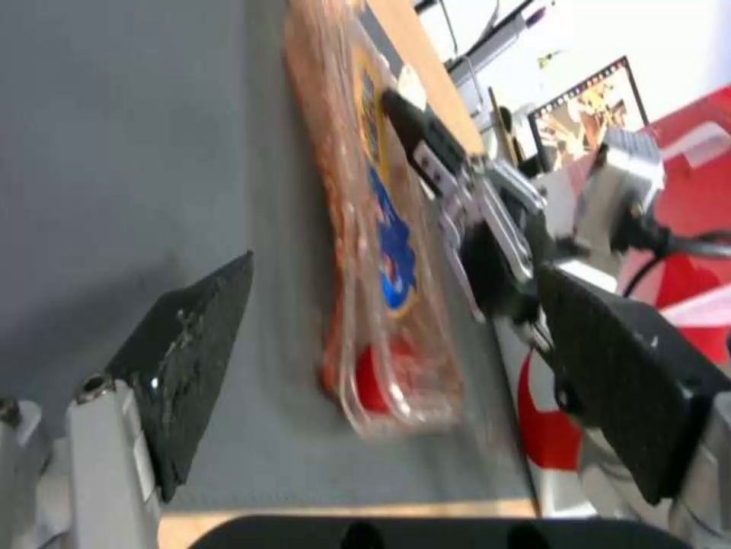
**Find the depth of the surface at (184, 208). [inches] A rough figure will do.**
5 in or so.

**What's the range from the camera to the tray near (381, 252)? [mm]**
It's 183 mm away.

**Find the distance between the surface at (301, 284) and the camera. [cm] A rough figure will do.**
About 18 cm.

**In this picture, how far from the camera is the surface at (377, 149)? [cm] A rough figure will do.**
Around 21 cm.

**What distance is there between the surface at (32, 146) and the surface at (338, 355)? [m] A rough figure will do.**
It's about 0.11 m.

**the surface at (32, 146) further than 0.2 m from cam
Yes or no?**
no

